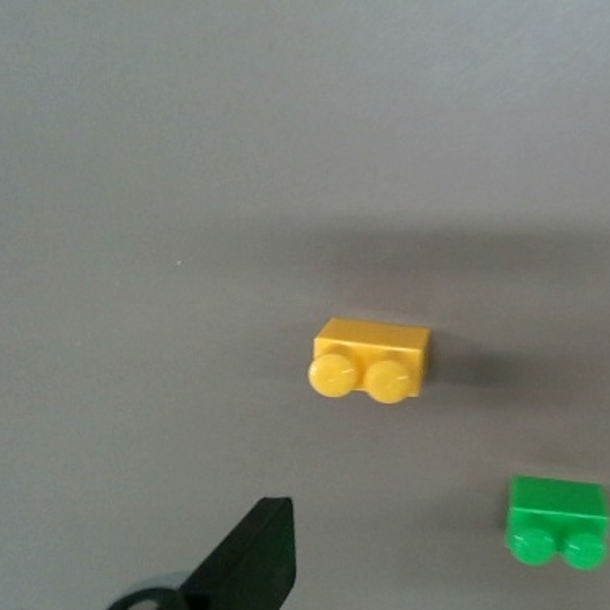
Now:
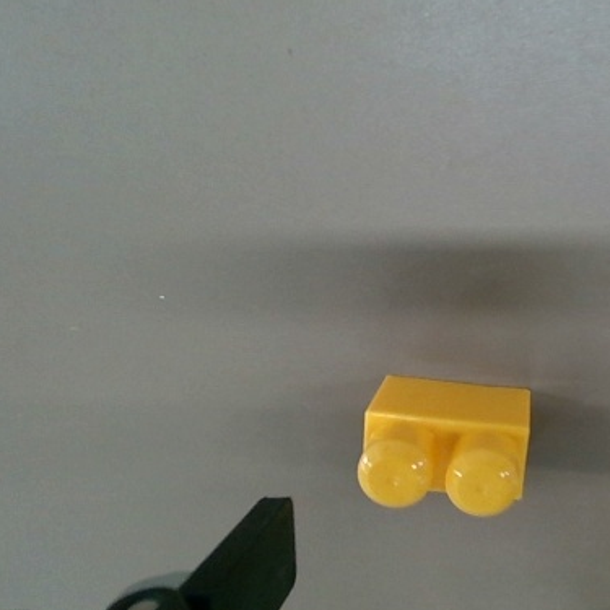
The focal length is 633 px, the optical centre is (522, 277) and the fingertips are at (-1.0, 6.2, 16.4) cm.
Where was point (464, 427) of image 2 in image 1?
[380, 349]
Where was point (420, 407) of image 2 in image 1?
[353, 336]
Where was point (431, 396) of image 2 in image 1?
[362, 330]
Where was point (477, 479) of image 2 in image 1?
[383, 380]
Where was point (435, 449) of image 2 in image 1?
[359, 362]
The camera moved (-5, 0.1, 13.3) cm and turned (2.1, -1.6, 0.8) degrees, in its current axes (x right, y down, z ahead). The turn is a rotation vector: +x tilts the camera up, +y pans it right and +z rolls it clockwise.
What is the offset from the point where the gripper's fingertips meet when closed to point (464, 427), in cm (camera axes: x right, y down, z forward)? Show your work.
Same point in image 1: (380, 349)
Lens distortion: small
With the camera's turn undone = (380, 349) rotated by (-2.1, 1.6, -0.8) degrees = (399, 374)
Parallax in x = 399 - 464 = -65 px
Pixels from centre = 399 - 522 = -123 px
Depth = (focal length · move right - pixels from centre · move ahead) / parallax = (633 · (-5) - (-123) · 13.3) / (-65) = (-3165 - (-1635.9)) / (-65) = -1529.1 / (-65) = 23.5 cm
Right of the camera = (x - centre x) · depth / focal length = (464 - 522) · 23.5 / 633 = -2.2 cm
Down from the camera = (y - centre y) · depth / focal length = (427 - 277) · 23.5 / 633 = 5.6 cm
Offset = (right, down, depth) - fingertips = (-2.2, 5.6, 23.5) - (-1.0, 6.2, 16.4) = (-1.2, -0.6, 7.1) cm
Would closing now pinch that exact spot? no
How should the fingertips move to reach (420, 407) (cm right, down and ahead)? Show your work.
Same point in image 1: (353, 336)
Lens distortion: small
With the camera's turn undone = (353, 336) rotated by (-2.1, 1.6, -0.8) degrees = (372, 361)
Parallax in x = 372 - 420 = -48 px
Pixels from centre = 372 - 522 = -150 px
Depth = (focal length · move right - pixels from centre · move ahead) / parallax = (633 · (-5) - (-150) · 13.3) / (-48) = (-3165 - (-1995)) / (-48) = -1170 / (-48) = 24.4 cm
Right of the camera = (x - centre x) · depth / focal length = (420 - 522) · 24.4 / 633 = -3.9 cm
Down from the camera = (y - centre y) · depth / focal length = (407 - 277) · 24.4 / 633 = 5.0 cm
Offset = (right, down, depth) - fingertips = (-3.9, 5.0, 24.4) - (-1.0, 6.2, 16.4) = (-2.9, -1.2, 8.0) cm
Would closing now pinch that exact spot? no
